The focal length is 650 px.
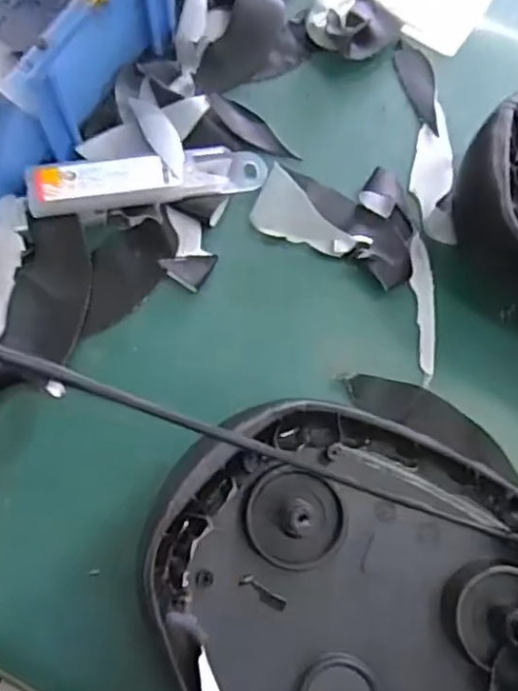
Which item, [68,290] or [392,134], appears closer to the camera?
[68,290]

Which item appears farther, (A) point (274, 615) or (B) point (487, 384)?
(B) point (487, 384)

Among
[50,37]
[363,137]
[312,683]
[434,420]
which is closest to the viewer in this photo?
[312,683]

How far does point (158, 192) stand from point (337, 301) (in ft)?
0.360

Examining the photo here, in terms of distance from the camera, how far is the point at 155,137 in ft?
1.132

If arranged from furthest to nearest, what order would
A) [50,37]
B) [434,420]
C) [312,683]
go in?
[434,420] > [50,37] > [312,683]

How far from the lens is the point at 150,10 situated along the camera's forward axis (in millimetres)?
342

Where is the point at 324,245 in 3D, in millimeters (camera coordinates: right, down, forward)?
(34, -53, 346)

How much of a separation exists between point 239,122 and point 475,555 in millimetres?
252

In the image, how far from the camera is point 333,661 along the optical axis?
0.833 feet

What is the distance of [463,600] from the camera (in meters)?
0.258

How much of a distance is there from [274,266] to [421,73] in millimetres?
148

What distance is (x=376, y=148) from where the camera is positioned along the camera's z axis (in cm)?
37.0

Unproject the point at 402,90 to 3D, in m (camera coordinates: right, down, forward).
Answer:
(0.082, -0.147, 0.382)

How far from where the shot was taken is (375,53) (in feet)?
1.254

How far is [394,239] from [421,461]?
0.121 metres

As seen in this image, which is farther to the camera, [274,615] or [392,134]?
[392,134]

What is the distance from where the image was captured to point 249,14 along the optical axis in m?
0.370

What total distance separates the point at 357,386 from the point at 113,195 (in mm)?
159

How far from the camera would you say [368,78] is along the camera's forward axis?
0.384 meters

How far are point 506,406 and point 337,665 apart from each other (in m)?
0.153

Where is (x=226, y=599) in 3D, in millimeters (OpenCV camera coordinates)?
(-13, 99, 252)

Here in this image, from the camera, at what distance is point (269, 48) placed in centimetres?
37.8
